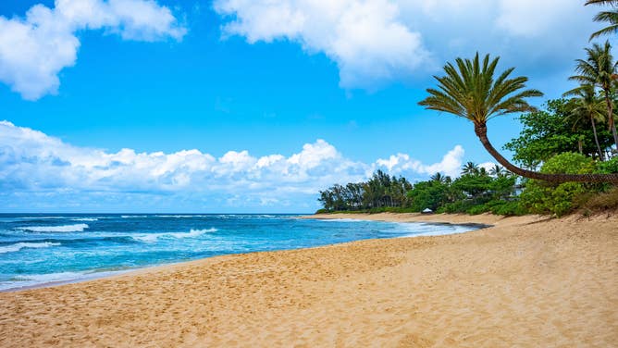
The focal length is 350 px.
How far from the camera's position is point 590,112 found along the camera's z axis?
98.1ft

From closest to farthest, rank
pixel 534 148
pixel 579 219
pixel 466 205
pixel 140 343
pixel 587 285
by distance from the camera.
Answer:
pixel 140 343
pixel 587 285
pixel 579 219
pixel 534 148
pixel 466 205

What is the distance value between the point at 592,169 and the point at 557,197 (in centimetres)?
245

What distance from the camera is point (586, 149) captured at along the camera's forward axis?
114ft

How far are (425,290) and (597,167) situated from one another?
20.8 metres

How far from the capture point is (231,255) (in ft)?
60.7

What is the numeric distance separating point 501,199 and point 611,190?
41.8m

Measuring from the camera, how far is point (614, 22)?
17344mm

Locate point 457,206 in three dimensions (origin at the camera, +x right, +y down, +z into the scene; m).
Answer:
(27.24, 6.02, 63.84)

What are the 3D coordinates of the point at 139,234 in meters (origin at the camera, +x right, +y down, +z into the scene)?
(-20.18, 7.20, 41.38)

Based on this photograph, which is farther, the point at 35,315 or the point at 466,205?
the point at 466,205

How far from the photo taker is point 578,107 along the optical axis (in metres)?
30.5

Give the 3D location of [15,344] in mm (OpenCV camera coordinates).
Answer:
(-5278, 3067, 6254)

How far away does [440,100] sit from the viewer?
12227 millimetres

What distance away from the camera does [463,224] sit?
155ft

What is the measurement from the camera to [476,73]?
1144 centimetres

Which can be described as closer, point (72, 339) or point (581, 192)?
point (72, 339)

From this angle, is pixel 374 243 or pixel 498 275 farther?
pixel 374 243

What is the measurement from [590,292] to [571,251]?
17.1 feet

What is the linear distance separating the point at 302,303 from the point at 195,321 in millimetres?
2448

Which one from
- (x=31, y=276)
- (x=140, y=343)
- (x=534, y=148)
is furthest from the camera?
(x=534, y=148)

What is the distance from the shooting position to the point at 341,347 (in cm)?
559

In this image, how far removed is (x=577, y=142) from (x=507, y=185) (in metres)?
23.0
